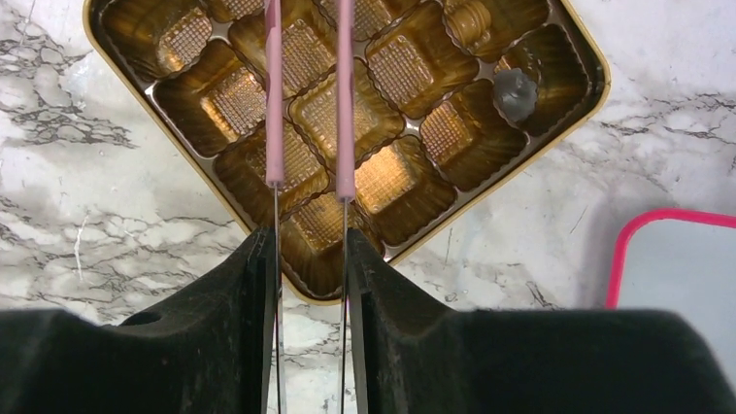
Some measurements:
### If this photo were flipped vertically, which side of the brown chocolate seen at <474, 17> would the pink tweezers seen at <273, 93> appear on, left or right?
left

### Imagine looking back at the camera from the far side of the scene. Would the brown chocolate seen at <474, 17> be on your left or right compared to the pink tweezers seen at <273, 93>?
left

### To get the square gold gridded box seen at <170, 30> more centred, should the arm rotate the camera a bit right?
no

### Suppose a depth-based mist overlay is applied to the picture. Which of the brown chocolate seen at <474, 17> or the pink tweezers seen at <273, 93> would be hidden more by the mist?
the brown chocolate

